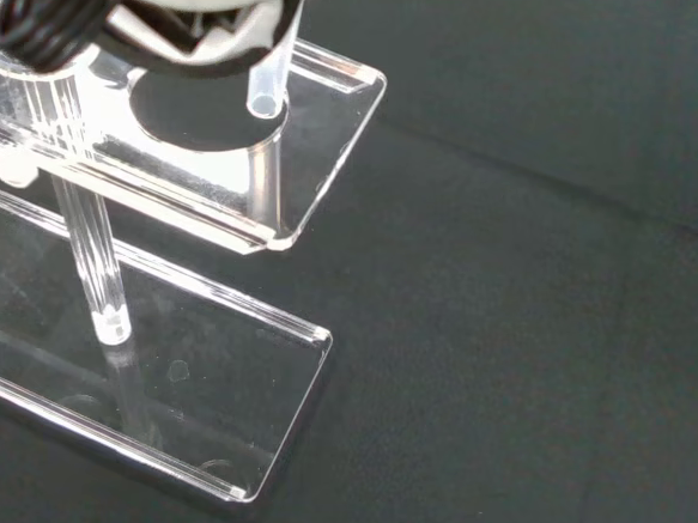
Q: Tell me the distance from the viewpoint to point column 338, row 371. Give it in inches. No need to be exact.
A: Approx. 15 in.
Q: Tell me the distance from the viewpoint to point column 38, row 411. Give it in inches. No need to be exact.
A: Approx. 13 in.
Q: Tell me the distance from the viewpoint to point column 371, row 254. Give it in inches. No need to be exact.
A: Approx. 16 in.
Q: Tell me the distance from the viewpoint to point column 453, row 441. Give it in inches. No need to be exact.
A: Approx. 14 in.
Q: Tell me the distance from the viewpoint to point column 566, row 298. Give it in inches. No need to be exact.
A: Approx. 17 in.
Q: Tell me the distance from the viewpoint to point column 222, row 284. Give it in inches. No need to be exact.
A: Approx. 15 in.
